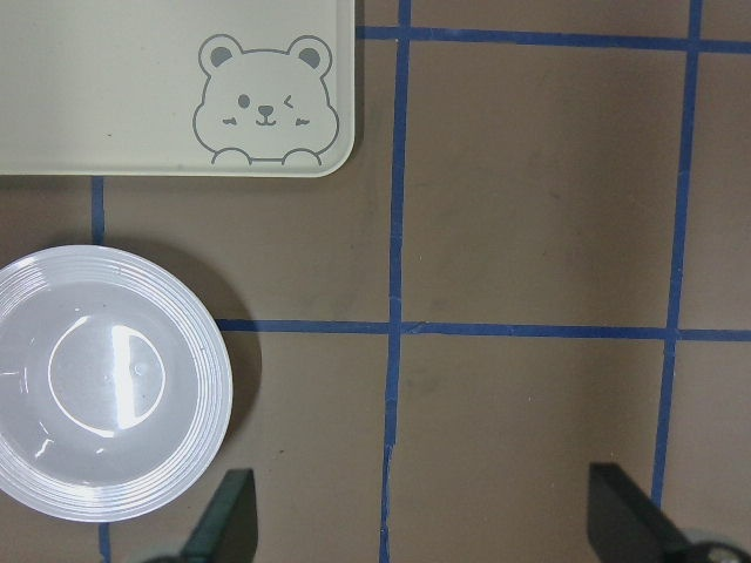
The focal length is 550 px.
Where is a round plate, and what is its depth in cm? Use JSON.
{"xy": [110, 380], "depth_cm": 45.4}
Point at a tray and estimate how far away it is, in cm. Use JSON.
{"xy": [119, 81], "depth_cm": 43.0}
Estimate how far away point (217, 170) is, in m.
0.441
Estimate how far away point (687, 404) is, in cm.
47.7
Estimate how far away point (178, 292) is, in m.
0.421
